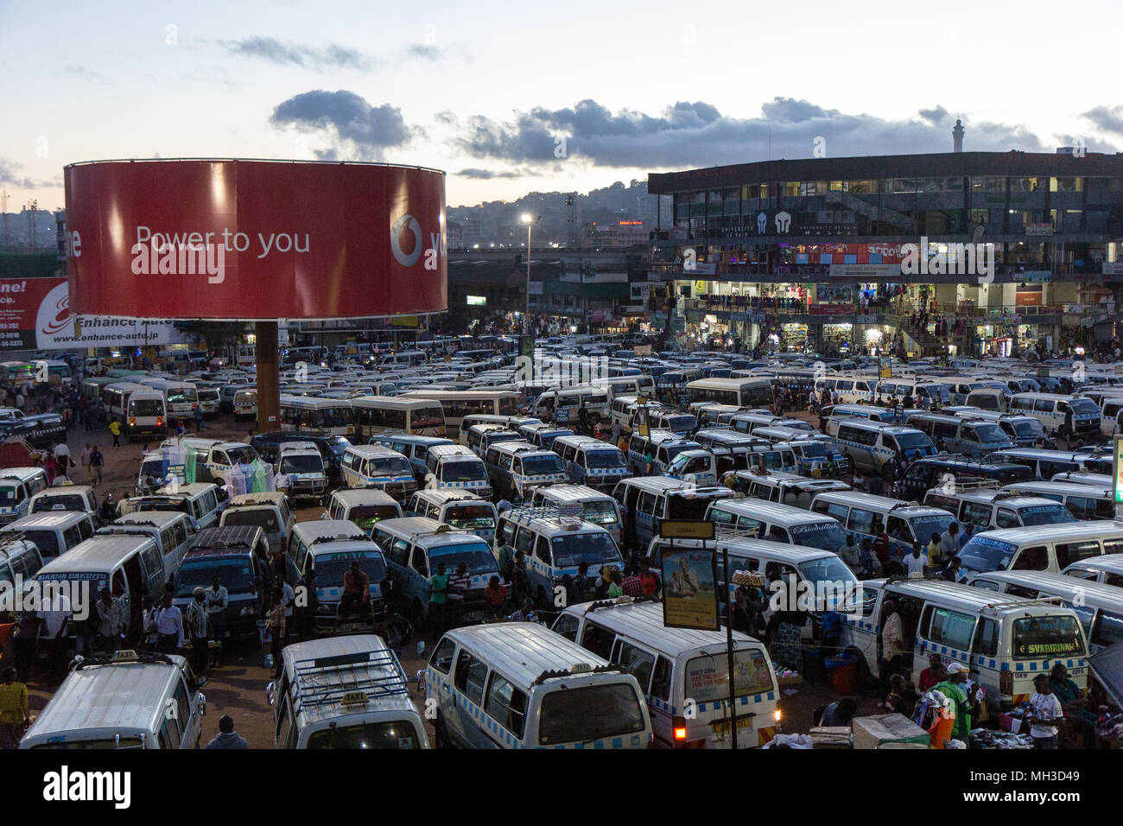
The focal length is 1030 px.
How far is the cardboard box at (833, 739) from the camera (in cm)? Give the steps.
Endpoints: (810, 738), (851, 737)
Real span ~ 35.2 cm
Span in the image = sqrt((851 - 810)**2 + (738 - 737)**2) = 41 px
Depth = focal length * real span / span in the image = 1030 * 35.2 / 41 = 884.3 cm
